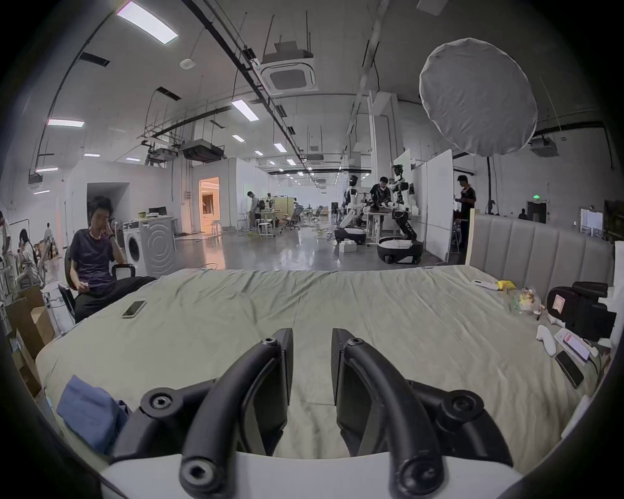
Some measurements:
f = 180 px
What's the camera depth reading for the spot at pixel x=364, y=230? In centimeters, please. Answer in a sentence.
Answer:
The z-distance from the camera to the spot at pixel x=364, y=230 is 404 centimeters.
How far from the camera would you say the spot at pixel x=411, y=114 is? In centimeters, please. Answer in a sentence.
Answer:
The distance between the lens and the spot at pixel x=411, y=114 is 512 centimeters.
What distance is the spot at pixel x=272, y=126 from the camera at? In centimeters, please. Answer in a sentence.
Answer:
In camera coordinates, the spot at pixel x=272, y=126 has a depth of 601 centimeters.
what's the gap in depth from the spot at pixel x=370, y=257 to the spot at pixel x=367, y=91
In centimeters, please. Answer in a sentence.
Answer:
Relative to the camera, the spot at pixel x=367, y=91 is deeper than the spot at pixel x=370, y=257 by 134 centimeters.
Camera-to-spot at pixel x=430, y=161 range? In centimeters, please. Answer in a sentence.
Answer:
Relative to the camera, the spot at pixel x=430, y=161 sits at a depth of 269 centimeters.
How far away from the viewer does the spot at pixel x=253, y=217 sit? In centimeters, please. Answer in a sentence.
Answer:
In camera coordinates, the spot at pixel x=253, y=217 has a depth of 650 centimeters.
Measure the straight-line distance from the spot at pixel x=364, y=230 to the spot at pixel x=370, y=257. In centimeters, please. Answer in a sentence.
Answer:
In the real scene, the spot at pixel x=364, y=230 and the spot at pixel x=370, y=257 are separated by 113 centimeters, point to point.
